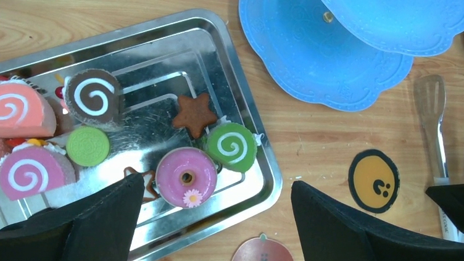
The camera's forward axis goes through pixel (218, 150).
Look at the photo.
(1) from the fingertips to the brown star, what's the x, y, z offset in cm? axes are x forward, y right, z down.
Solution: (15.7, -2.6, -6.0)
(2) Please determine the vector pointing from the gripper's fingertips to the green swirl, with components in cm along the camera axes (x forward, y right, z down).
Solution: (14.6, 1.6, -2.3)
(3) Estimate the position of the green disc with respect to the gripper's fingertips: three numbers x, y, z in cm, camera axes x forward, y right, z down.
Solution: (14.1, -14.2, -2.3)
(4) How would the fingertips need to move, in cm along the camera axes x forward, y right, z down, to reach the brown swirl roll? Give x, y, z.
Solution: (11.9, -12.4, -7.2)
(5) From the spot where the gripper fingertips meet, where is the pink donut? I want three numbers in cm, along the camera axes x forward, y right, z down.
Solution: (15.2, -3.5, 1.1)
